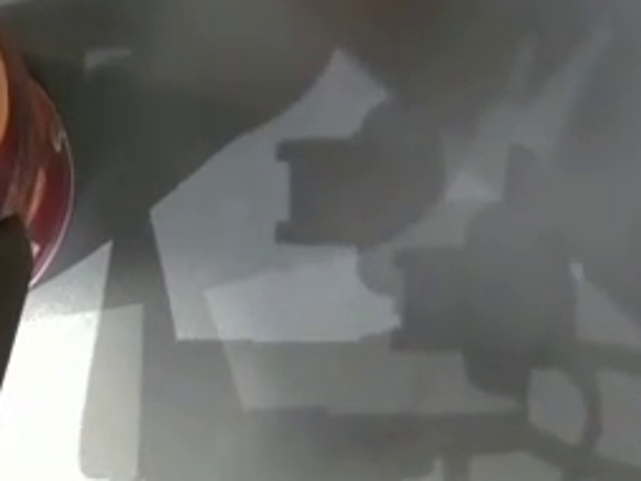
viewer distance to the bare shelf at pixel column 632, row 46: 9.2 inches
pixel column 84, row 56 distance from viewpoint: 8.0 inches
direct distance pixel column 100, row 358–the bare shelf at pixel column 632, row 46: 6.5 inches
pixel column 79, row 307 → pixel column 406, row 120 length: 3.7 inches
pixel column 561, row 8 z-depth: 9.1 inches
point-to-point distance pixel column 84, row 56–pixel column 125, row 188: 1.4 inches
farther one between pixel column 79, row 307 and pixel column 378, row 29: pixel column 378, row 29
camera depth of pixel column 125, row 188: 7.8 inches
